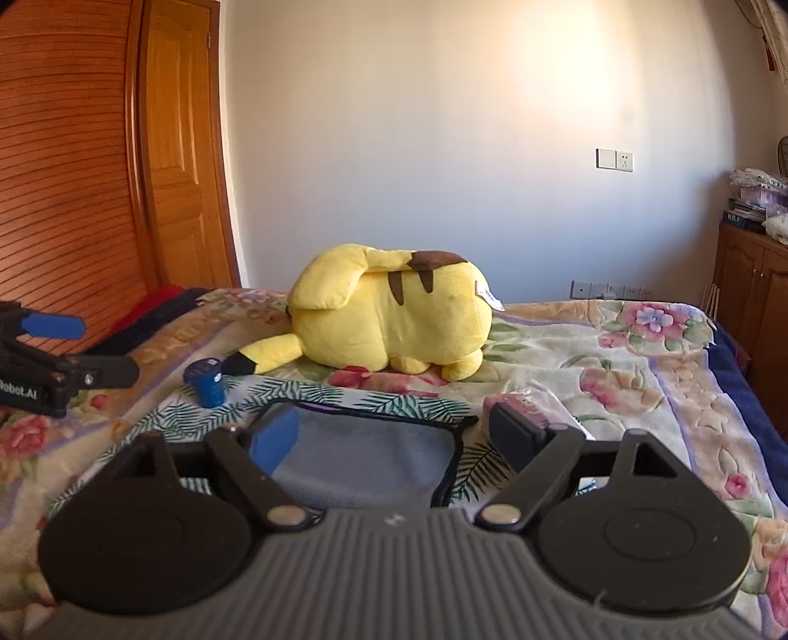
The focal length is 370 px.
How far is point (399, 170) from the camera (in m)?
1.513
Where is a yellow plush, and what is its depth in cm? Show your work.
Pixel: (368, 307)
Edges: (360, 365), (363, 246)
Apparent span = √((363 − 360)² + (365 − 246)²) = 119 px
Actual span ≈ 21.8 cm
Depth = focal length × actual span / apparent span = 370 × 21.8 / 119 = 67.8 cm
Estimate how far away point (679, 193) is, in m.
1.153
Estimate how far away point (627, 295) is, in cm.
141.5
